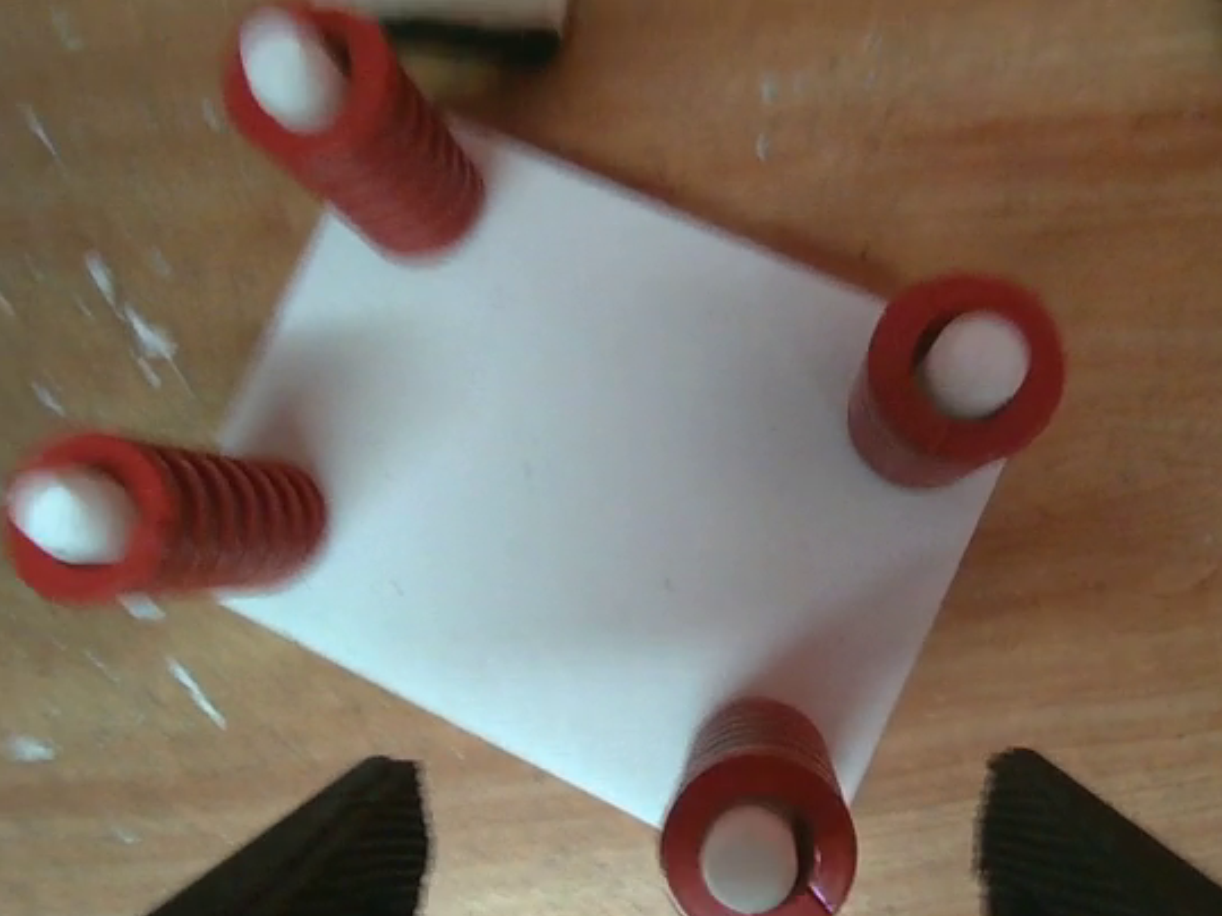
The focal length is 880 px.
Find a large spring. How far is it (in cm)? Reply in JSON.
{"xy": [758, 842], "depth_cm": 12.6}
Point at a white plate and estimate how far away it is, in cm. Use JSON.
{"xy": [590, 518], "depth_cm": 18.9}
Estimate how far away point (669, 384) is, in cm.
19.0
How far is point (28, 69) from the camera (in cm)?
22.6
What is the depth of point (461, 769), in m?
0.202
